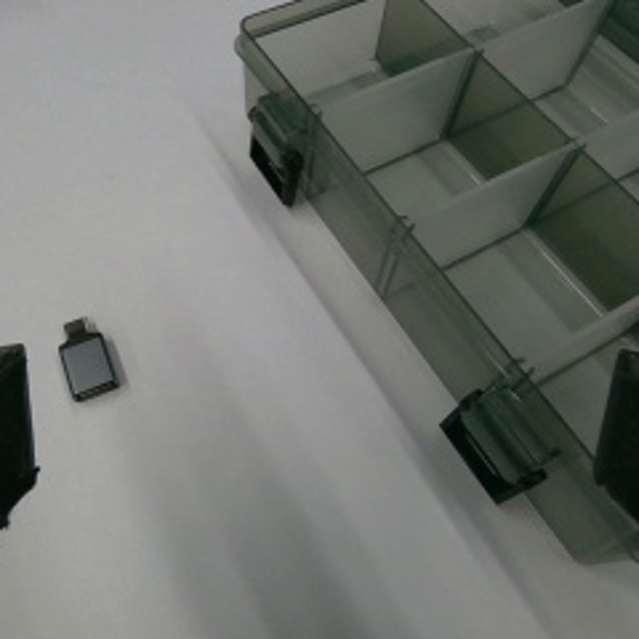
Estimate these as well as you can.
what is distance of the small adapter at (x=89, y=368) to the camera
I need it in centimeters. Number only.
17.9
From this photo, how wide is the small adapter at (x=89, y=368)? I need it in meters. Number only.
0.014
